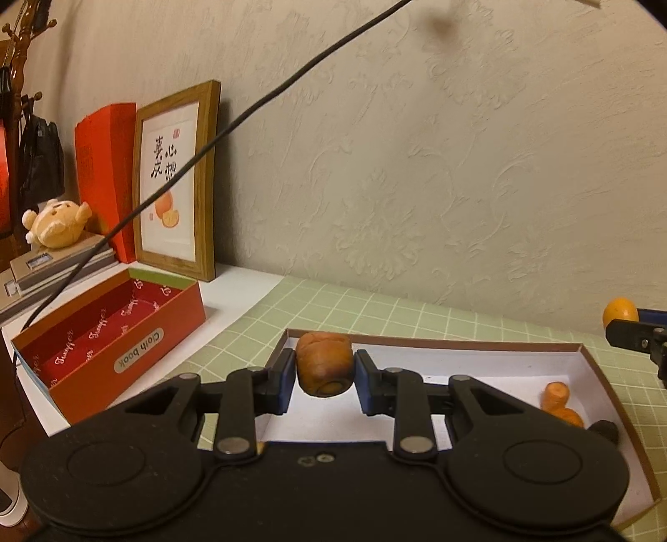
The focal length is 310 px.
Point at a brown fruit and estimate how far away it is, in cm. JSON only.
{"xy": [324, 364], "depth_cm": 14.0}
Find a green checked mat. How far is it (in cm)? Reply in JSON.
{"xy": [375, 309], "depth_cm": 41.3}
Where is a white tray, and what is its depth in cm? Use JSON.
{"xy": [584, 355], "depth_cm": 24.3}
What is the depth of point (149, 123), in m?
0.499
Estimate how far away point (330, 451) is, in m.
0.060
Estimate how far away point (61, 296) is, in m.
0.458
